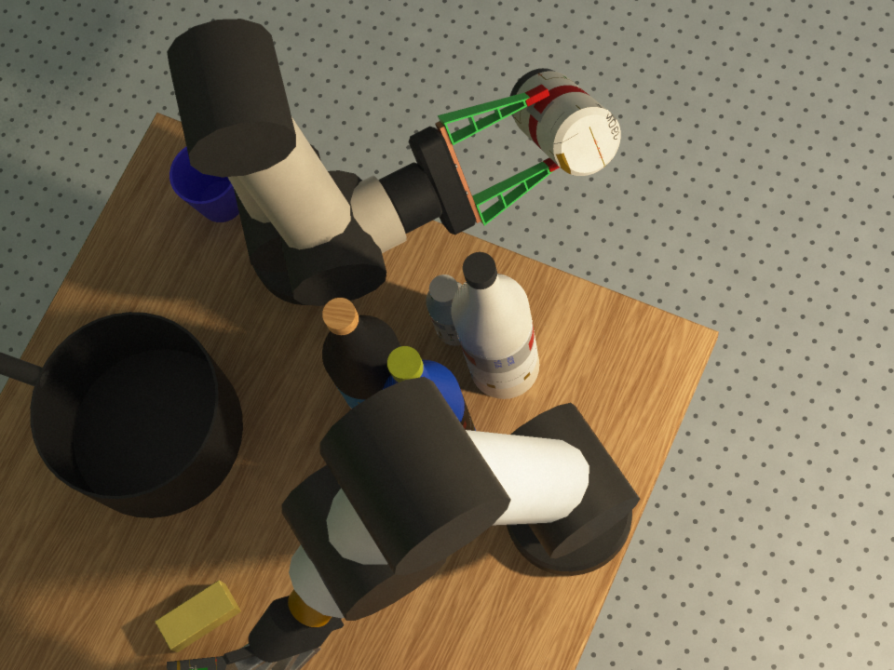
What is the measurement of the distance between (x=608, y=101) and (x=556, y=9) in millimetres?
192

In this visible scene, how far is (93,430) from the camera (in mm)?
1628

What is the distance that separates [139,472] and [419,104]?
1.01 m

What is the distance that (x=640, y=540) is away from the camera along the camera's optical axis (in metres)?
2.15

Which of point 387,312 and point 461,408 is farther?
point 387,312

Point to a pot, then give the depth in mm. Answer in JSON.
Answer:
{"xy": [133, 414], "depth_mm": 1628}

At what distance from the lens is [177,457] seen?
1.61 m

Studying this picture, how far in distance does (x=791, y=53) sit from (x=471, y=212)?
105.4 cm

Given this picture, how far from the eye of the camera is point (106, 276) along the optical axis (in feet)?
5.54

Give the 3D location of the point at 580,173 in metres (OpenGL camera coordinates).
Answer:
(0.135, 0.163, -1.482)

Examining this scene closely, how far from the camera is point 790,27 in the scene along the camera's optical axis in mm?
2383

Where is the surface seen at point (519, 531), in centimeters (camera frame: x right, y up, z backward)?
(7.4, -20.2, -150.7)

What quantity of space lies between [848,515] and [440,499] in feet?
4.10

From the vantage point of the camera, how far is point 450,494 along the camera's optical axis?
3.400 ft

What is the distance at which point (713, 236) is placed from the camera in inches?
89.99

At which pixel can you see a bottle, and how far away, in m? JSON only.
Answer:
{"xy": [494, 329], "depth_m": 1.397}

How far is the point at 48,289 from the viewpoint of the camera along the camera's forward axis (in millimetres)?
2386

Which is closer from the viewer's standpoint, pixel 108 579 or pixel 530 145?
pixel 108 579
